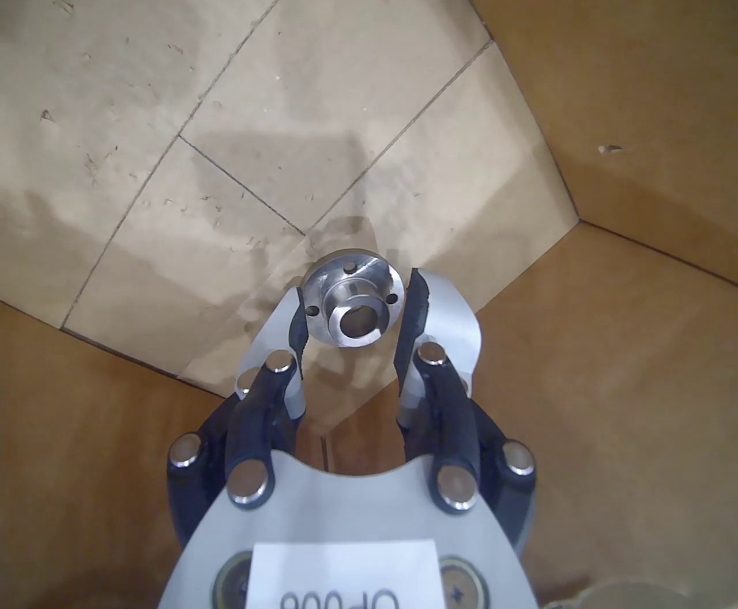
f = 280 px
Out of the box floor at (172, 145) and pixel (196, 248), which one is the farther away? Looks like pixel (196, 248).
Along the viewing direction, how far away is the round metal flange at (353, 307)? Around 12.5 centimetres.
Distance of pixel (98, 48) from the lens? Its depth is about 8.0 centimetres.
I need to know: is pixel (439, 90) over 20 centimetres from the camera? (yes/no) No
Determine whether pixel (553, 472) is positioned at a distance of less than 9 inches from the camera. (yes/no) Yes
